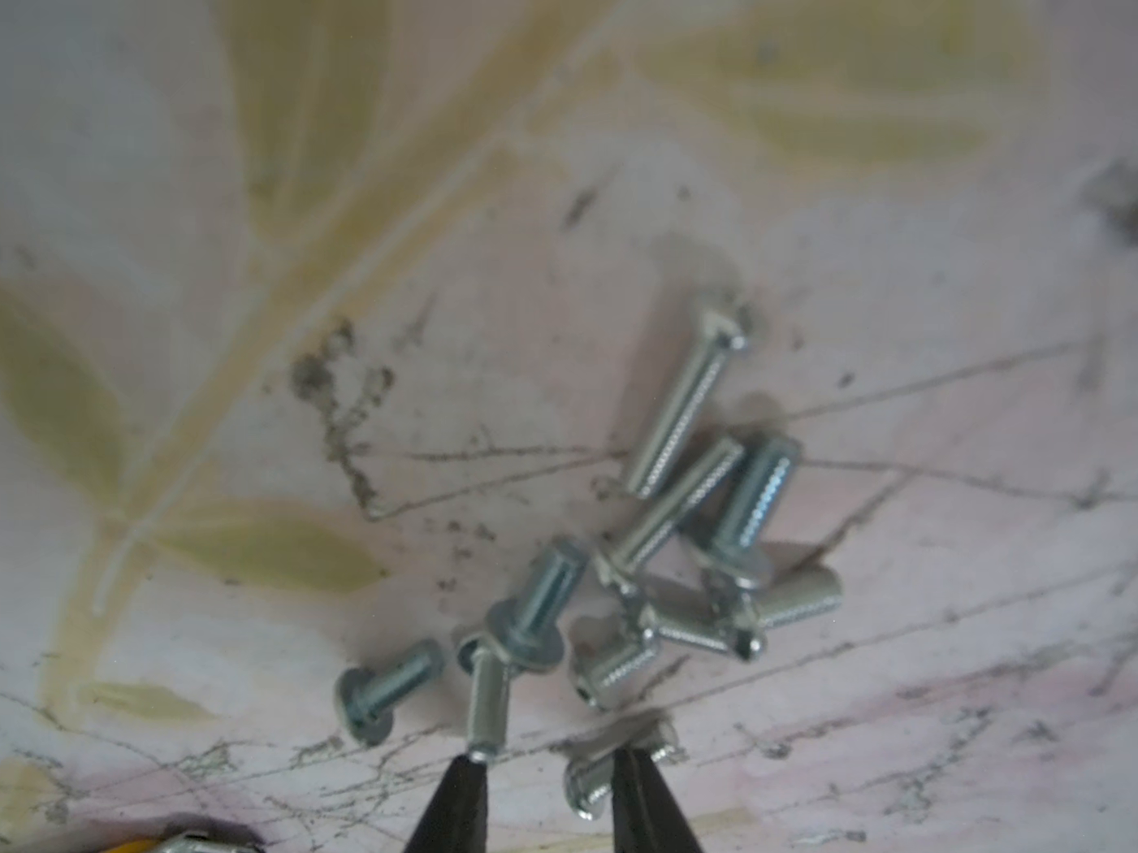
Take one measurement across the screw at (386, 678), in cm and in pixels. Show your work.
Physical size ~ 1.9 cm
Endpoints: (344, 729), (417, 642)
Size in pixels = sqrt((417 - 344)**2 + (729 - 642)**2) = 114 px
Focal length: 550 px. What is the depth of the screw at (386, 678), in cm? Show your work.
Depth = focal length * physical size / size in pixels = 550 * 1.9 / 114 = 9.2 cm
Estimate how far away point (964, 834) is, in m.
0.12
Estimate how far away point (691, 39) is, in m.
0.04
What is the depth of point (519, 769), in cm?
11.0
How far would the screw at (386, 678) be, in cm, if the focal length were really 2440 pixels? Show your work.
Depth = focal length * physical size / size in pixels = 2440 * 1.9 / 114 = 40.7 cm
